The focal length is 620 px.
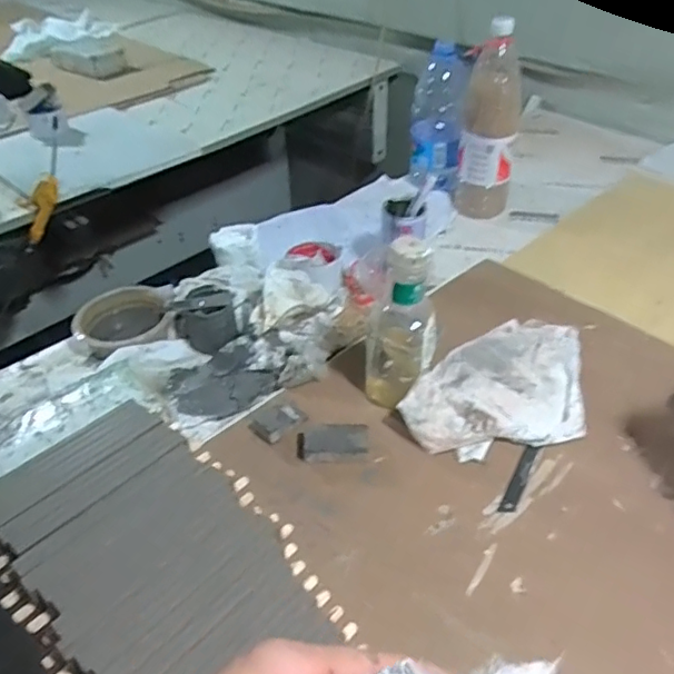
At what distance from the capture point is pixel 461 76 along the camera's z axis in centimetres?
103.4

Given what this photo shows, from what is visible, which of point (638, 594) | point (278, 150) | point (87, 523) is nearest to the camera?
point (87, 523)

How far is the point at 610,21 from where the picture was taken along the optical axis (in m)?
1.27

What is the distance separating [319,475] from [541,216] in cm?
67.8

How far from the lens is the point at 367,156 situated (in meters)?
1.78

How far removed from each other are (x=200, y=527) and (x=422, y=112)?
34.46 inches

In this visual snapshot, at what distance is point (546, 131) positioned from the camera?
1451mm

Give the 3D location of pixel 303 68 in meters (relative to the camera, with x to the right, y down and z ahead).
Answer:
(-0.086, -0.680, 1.574)

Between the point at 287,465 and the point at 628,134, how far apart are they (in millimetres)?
1172

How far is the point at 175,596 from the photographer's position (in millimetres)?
427

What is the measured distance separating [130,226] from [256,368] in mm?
1004

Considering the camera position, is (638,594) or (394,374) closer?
(638,594)

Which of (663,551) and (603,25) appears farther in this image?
(603,25)

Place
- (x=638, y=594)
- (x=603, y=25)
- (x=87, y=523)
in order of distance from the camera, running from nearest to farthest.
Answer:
1. (x=87, y=523)
2. (x=638, y=594)
3. (x=603, y=25)

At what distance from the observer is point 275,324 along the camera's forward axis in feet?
2.54

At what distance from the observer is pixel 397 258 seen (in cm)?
60.4

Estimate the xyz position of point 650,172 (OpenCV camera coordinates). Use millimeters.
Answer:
(597, -313, 1186)

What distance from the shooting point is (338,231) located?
1056 mm

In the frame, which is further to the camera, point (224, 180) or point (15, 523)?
point (224, 180)

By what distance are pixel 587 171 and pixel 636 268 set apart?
0.38 m

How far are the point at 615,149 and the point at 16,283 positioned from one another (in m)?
1.31

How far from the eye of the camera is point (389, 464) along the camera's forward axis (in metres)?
0.65

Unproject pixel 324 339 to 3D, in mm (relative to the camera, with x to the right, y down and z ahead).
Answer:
(-17, 4, 803)
